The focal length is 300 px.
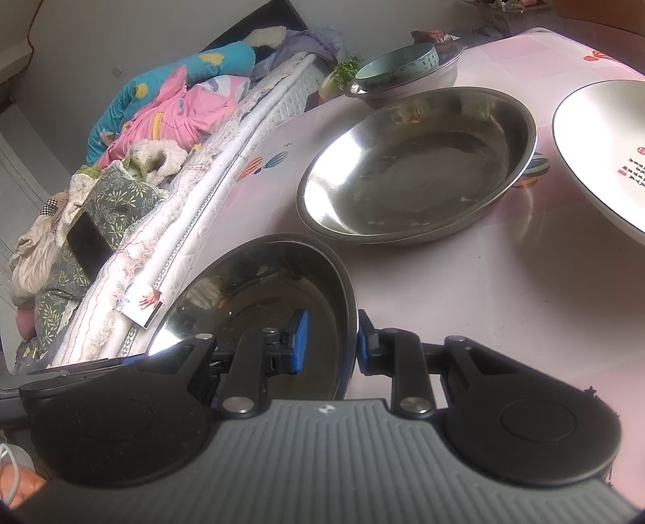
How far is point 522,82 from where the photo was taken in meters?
0.250

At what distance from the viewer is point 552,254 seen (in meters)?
0.131

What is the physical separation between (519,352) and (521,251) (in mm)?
59

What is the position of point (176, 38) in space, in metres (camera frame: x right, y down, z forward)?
(-1.050, -1.457, 1.544)

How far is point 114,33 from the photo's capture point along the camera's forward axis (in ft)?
4.771

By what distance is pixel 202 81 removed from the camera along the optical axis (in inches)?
38.36

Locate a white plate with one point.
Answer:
[605,141]

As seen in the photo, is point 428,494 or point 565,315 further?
point 565,315

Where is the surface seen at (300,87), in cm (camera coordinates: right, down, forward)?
(-10.8, -65.8, 112.3)

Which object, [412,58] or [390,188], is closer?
[390,188]

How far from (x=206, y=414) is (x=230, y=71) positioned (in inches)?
51.41

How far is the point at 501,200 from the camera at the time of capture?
0.173m

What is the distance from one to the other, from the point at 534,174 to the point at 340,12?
1807 millimetres

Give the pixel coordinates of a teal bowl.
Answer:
[398,65]

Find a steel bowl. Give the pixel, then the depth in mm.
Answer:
[258, 298], 205 mm

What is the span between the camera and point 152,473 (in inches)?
1.27

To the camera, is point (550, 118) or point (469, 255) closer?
point (469, 255)

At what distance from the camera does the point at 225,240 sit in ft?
1.146

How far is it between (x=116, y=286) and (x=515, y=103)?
0.495m

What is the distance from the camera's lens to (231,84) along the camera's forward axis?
1032mm
